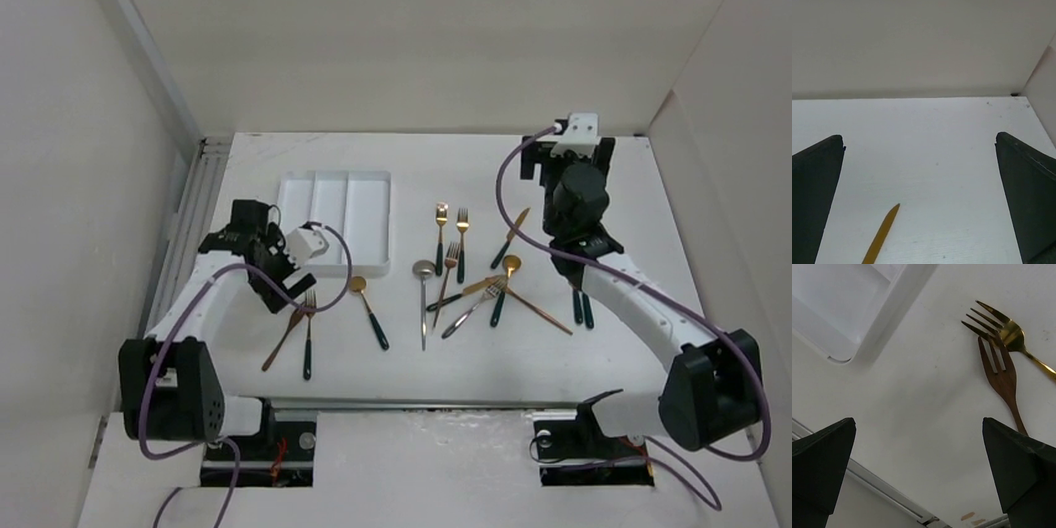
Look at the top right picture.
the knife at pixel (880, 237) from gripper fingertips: 11.8 inches
